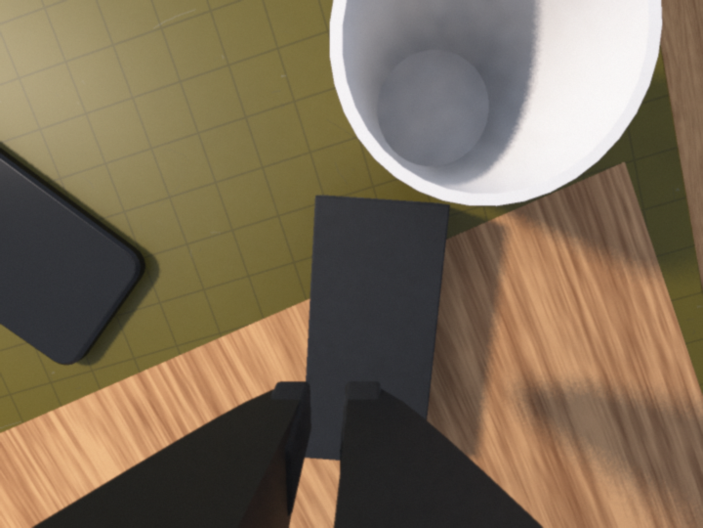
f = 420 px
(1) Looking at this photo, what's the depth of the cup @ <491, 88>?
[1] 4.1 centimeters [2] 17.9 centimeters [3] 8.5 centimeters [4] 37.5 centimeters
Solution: [2] 17.9 centimeters
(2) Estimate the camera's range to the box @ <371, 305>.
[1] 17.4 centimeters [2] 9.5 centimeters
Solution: [1] 17.4 centimeters
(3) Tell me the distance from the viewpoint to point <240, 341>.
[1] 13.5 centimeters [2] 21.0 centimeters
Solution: [2] 21.0 centimeters
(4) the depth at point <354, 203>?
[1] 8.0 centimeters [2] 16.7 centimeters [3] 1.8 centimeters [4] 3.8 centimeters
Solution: [2] 16.7 centimeters
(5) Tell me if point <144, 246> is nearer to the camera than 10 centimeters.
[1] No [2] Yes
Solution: [1] No
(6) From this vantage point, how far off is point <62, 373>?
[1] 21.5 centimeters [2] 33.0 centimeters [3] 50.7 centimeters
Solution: [1] 21.5 centimeters
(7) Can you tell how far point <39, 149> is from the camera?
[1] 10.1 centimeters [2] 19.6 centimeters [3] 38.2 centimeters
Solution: [2] 19.6 centimeters
